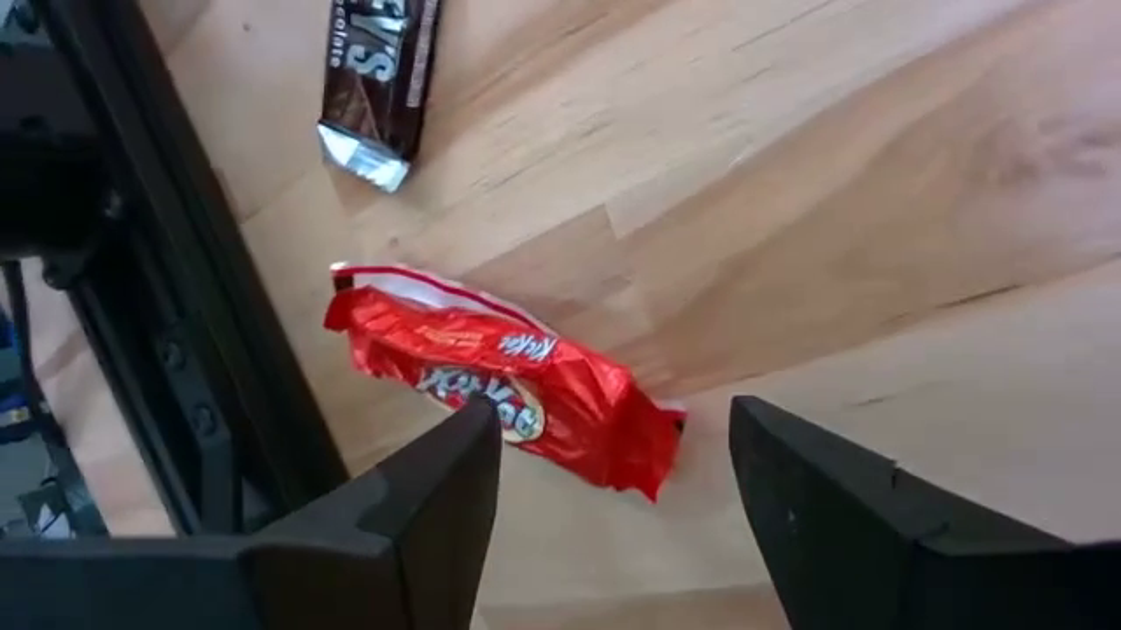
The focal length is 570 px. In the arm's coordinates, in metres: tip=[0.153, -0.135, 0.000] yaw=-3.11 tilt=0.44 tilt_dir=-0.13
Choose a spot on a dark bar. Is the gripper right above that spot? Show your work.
Dark bar: at (375, 74)
Going straight down, the gripper lands at: (619, 417)
Offset right in the picture ≈ -0.060 m
Offset up in the picture ≈ 0.066 m
Picture right, in the arm's axes = (cos(yaw), sin(yaw)) = (cos(-3.11), sin(-3.11)) = (-1.000, -0.032)
Picture up, in the arm's axes = (-sin(yaw), cos(yaw)) = (0.032, -1.000)
Move = offset right × picture right + offset up × picture up = -0.060 × (-1.000, -0.032) + 0.066 × (0.032, -1.000) = (0.062, -0.064) m
Goal = tip + move = (0.153, -0.135) + (0.062, -0.064) = (0.215, -0.199) m
Length of the move = √(0.062² + (-0.064)²) = 0.089 m
Lined up (within 0.02 m)? 0.089 ≥ 0.02, so no
